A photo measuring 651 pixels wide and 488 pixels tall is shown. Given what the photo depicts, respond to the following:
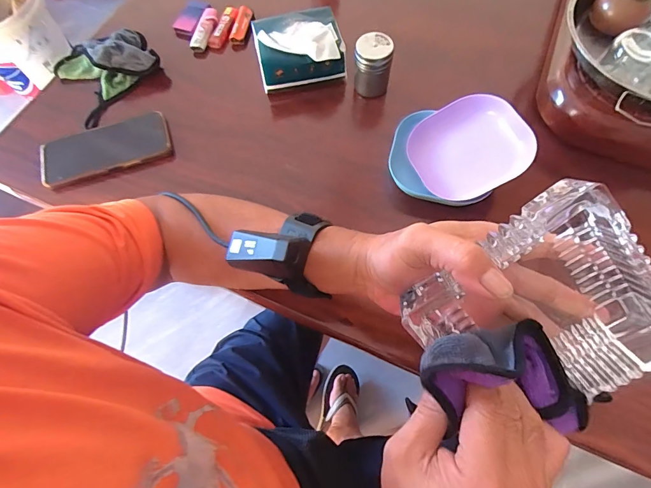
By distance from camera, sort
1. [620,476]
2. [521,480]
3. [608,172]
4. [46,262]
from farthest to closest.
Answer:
1. [620,476]
2. [608,172]
3. [46,262]
4. [521,480]

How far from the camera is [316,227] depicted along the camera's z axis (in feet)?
1.060

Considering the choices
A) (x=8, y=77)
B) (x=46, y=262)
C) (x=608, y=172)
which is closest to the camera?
(x=46, y=262)

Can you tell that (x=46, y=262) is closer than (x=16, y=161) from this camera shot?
Yes

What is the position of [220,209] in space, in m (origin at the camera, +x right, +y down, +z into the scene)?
(-0.102, -0.034, 0.356)

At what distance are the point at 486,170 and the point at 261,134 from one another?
306 millimetres

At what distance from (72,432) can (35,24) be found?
1.488 metres

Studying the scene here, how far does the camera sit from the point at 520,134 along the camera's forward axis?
0.429 m

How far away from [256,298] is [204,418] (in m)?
0.132

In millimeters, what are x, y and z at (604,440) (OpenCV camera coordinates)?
(269, 190, 355)

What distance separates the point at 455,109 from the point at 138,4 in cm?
56.0

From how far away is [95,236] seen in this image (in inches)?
11.74

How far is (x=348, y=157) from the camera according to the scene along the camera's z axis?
1.652 feet

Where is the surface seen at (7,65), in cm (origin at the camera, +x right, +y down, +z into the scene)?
(-107.6, -60.2, 124.3)

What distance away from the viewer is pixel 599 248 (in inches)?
10.17

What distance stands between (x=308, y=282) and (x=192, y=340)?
0.965 m

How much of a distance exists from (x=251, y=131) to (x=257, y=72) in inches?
5.02

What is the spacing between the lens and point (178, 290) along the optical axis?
116.3 centimetres

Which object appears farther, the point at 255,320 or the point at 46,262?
the point at 255,320

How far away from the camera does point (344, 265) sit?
1.018ft

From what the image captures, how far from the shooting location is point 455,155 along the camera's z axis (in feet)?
1.544

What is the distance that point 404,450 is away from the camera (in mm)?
230
